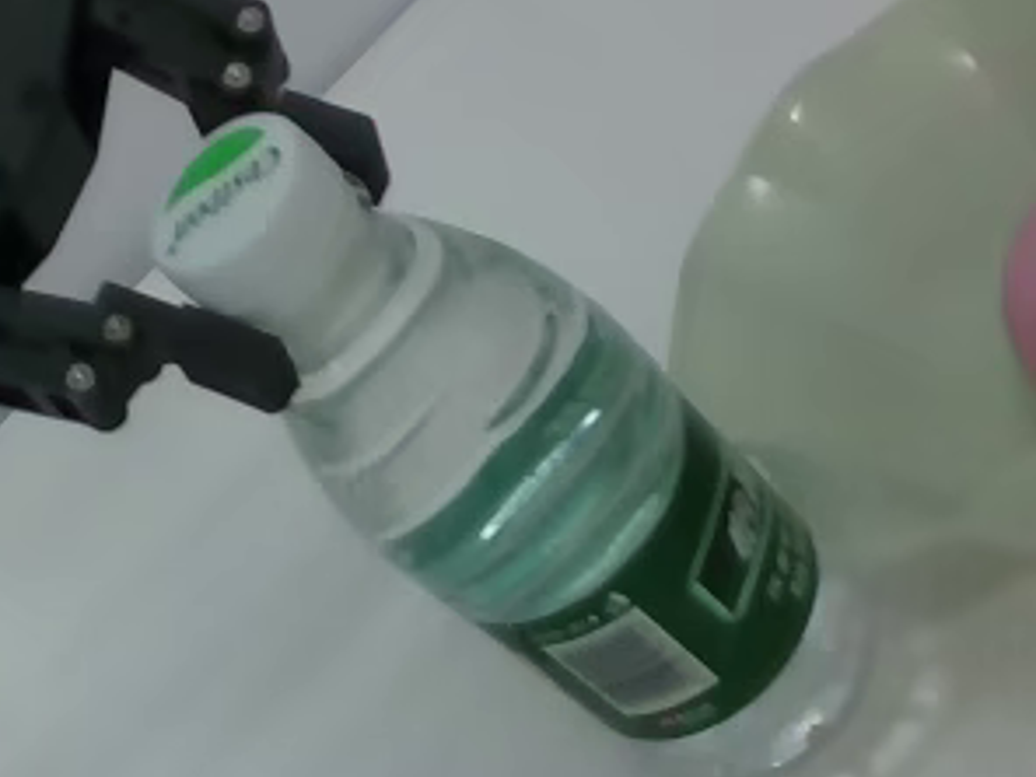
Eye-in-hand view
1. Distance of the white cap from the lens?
13.9 inches
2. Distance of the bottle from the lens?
14.6 inches
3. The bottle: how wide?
2.3 inches
